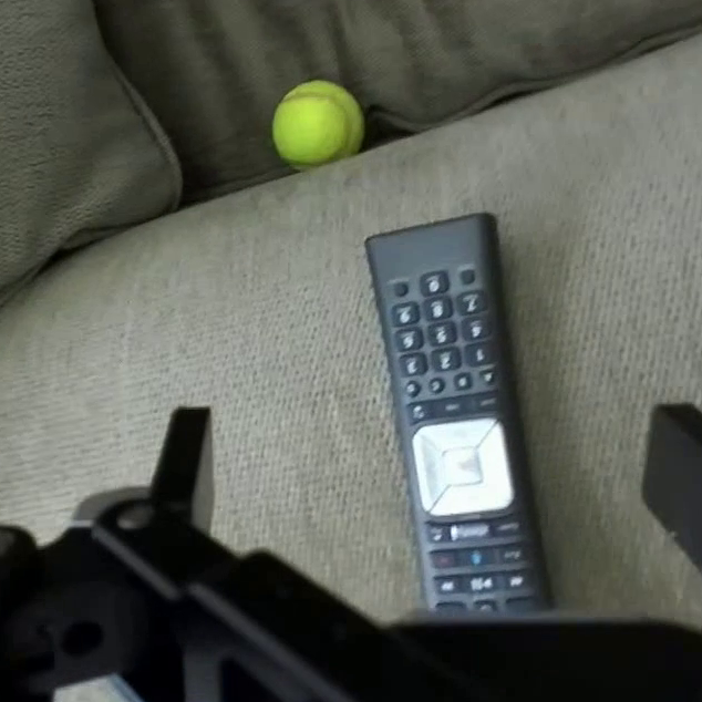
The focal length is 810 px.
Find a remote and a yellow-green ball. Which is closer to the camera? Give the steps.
Remote: at (435, 267), depth ≈ 31.0 cm
Yellow-green ball: at (317, 123), depth ≈ 54.4 cm
Comparison: 31.0 < 54.4
Closer: remote
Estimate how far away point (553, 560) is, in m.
0.320
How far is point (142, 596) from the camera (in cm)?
10.8
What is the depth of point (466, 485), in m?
0.304
